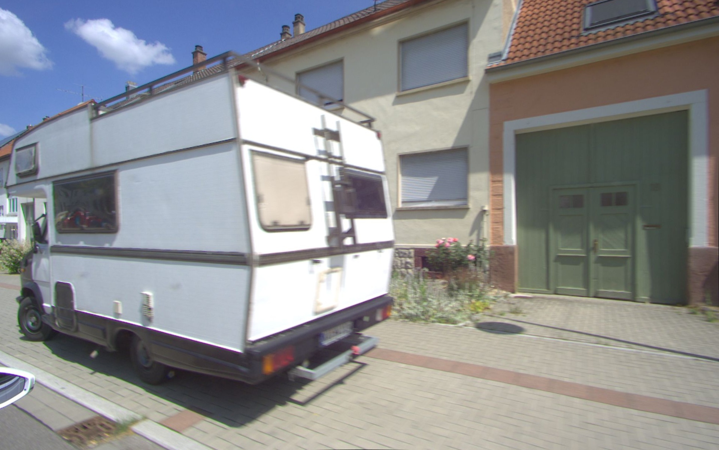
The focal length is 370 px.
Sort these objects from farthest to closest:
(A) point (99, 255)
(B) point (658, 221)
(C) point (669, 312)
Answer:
(B) point (658, 221) > (C) point (669, 312) > (A) point (99, 255)

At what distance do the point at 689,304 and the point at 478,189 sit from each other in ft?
14.1

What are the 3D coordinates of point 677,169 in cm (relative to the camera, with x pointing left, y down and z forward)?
(-580, -110, 670)

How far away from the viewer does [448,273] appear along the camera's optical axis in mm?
7726

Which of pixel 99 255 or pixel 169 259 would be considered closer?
pixel 169 259

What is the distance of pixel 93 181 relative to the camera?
394cm

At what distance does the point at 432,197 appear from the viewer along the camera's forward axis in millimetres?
9180

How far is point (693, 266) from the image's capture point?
641 centimetres

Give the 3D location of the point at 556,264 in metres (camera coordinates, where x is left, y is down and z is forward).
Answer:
(-4.17, 0.67, 7.81)

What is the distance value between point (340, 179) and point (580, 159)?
20.6 ft

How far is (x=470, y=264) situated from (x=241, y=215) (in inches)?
220

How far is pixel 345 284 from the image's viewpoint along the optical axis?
3.52 m

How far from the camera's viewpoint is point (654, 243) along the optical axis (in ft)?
22.6

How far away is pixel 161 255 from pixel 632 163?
8.12 metres

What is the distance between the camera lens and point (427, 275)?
25.7 ft

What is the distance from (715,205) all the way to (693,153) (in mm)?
934

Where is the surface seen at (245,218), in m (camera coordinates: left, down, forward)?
(0.80, -0.09, 2.56)

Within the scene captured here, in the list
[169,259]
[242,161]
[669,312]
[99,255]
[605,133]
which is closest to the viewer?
[242,161]

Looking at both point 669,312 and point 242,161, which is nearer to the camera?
point 242,161

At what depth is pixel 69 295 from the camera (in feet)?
13.3

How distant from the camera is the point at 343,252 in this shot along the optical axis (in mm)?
3151

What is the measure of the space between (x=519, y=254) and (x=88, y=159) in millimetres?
7811

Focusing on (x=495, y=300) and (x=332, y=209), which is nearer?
(x=332, y=209)
